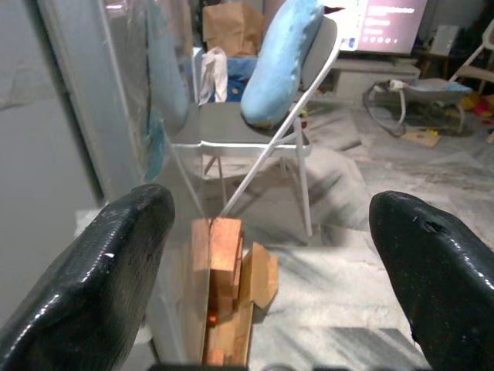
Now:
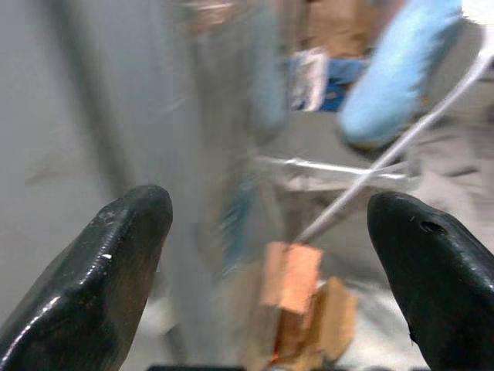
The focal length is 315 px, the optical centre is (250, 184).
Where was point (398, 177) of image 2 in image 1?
[293, 147]
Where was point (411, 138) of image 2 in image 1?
[295, 112]
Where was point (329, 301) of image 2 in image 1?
[254, 262]
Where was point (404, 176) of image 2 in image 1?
[297, 146]
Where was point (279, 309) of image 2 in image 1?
[210, 273]
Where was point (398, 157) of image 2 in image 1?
[290, 129]
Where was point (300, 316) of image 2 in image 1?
[231, 277]
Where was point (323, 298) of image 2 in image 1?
[250, 260]
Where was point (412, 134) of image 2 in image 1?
[296, 108]
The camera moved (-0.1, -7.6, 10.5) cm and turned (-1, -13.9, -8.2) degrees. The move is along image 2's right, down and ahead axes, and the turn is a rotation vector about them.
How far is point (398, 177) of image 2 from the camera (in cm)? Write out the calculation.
Same point in image 1: (293, 147)
Lens distortion: small
With the camera's turn undone = (293, 147) rotated by (1, 13.9, 8.2) degrees = (381, 151)
Disparity in y = 151 - 177 = -26 px
Pixels from centre = 151 - 184 = -33 px
Depth = (focal length * move down - pixels from centre * move ahead) / disparity = (315 * (-7.6) - (-33) * 10.5) / (-26) = (-2394 - (-346.5)) / (-26) = -2047.5 / (-26) = 78.8 cm
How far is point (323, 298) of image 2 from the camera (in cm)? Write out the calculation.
Same point in image 1: (250, 260)
Lens distortion: small
With the camera's turn undone = (250, 260) rotated by (1, 13.9, 8.2) degrees = (317, 261)
Disparity in y = 261 - 298 = -37 px
Pixels from centre = 261 - 184 = 77 px
Depth = (focal length * move down - pixels from centre * move ahead) / disparity = (315 * (-7.6) - 77 * 10.5) / (-37) = (-2394 - 808.5) / (-37) = -3202.5 / (-37) = 86.6 cm
